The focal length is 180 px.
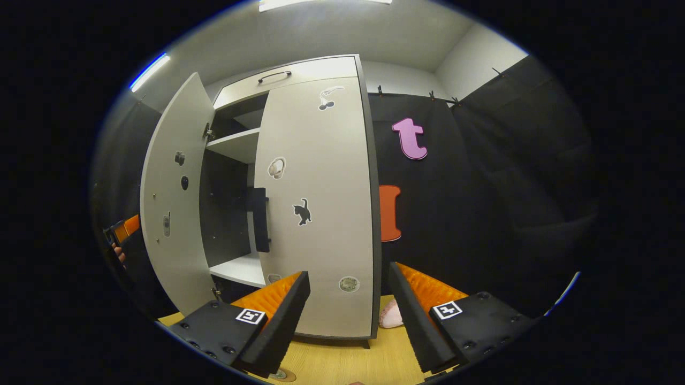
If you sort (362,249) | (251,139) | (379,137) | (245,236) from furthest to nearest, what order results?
(379,137), (245,236), (251,139), (362,249)

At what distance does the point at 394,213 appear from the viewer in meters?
0.752

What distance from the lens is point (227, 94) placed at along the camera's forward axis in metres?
0.384

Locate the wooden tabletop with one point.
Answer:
(342,363)

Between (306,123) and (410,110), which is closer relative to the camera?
(306,123)

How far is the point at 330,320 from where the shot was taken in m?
0.317

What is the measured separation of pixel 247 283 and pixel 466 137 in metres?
1.174

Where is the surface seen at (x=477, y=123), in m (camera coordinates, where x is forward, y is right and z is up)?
(0.628, 0.723, 0.447)

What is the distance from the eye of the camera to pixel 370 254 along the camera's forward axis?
0.314m

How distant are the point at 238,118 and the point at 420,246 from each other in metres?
1.007

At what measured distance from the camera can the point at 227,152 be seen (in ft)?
1.504

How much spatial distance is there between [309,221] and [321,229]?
1.18 inches

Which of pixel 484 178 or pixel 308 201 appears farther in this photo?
pixel 484 178

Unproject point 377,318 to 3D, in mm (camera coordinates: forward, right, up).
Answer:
(318, 85, -348)

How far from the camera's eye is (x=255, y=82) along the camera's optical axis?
0.379 m

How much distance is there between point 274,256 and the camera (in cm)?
32.9

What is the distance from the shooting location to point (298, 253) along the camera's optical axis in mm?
324

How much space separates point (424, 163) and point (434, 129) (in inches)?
9.46
